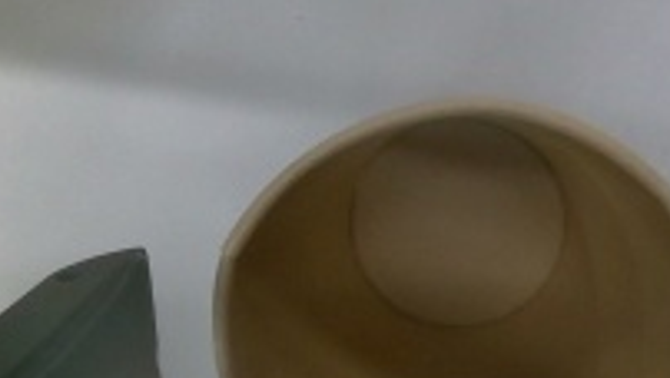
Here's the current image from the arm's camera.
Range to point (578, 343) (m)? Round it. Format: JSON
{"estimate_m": 0.14}
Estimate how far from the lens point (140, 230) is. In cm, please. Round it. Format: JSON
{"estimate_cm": 19}
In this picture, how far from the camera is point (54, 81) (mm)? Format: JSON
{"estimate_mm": 189}
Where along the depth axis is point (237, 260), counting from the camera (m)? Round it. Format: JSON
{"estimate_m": 0.11}
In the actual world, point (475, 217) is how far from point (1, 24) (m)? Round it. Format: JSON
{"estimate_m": 0.13}
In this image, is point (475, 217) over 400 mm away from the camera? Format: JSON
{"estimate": false}
